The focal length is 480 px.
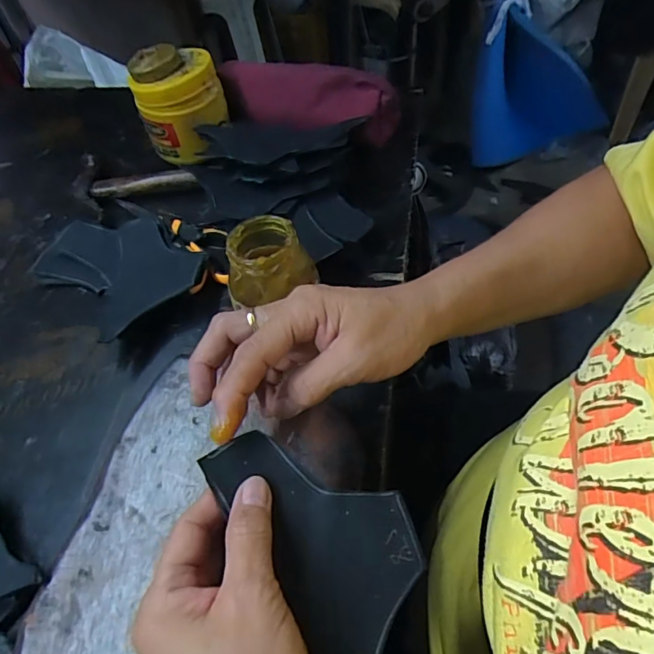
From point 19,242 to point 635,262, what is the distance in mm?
575

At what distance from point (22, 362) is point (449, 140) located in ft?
5.992

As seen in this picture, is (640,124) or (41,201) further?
(640,124)

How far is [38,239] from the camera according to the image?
0.522m

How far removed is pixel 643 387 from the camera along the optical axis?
19.7 cm

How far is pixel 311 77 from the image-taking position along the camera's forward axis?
52.2 centimetres

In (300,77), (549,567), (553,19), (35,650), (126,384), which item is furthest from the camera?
(553,19)

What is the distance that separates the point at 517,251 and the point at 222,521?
0.238m

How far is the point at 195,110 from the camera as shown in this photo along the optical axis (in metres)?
0.511

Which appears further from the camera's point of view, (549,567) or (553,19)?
(553,19)

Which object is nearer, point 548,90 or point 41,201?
point 41,201

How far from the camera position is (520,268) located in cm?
30.5

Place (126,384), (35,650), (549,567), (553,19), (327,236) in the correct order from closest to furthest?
(549,567)
(35,650)
(126,384)
(327,236)
(553,19)

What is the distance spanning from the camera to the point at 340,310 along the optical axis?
25.8 cm

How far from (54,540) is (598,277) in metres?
0.403

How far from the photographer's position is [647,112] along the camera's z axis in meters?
1.468

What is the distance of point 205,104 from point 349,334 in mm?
385

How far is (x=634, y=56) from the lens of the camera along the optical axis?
1.303 metres

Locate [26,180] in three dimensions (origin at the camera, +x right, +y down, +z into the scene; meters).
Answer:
(-0.368, -0.179, 0.593)

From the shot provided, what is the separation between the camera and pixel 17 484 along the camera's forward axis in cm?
35.1

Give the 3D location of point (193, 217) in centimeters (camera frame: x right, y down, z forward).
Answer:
(-14.2, -11.6, 51.2)

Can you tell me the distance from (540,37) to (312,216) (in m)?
1.462

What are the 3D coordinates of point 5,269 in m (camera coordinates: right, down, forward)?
(-0.330, -0.059, 0.496)
